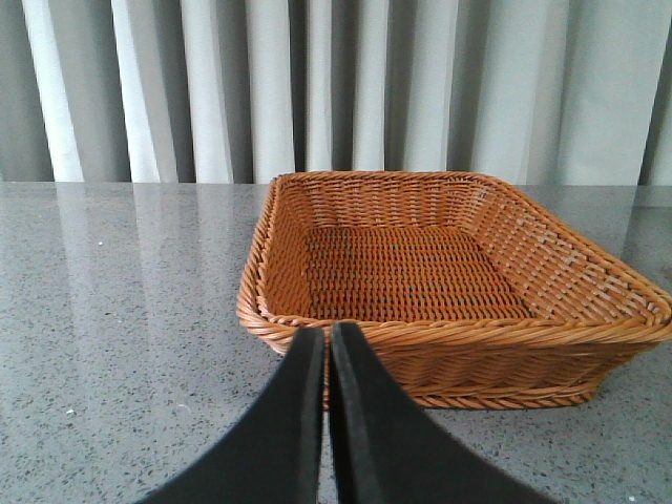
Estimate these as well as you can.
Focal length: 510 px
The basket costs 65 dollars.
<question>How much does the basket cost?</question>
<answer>65 dollars</answer>
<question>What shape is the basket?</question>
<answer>The basket is rectangular with sides that flare outward.</answer>
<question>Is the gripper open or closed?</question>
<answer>It looks closed.</answer>
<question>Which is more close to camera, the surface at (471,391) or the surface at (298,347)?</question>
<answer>the surface at (298,347)</answer>
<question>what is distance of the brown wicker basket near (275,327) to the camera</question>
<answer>0.27 metres</answer>
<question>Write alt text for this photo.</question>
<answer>An empty brown woven basket sits on a speckled gray surface in front of pale vertical folds.</answer>
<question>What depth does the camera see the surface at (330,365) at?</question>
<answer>0.10 metres</answer>
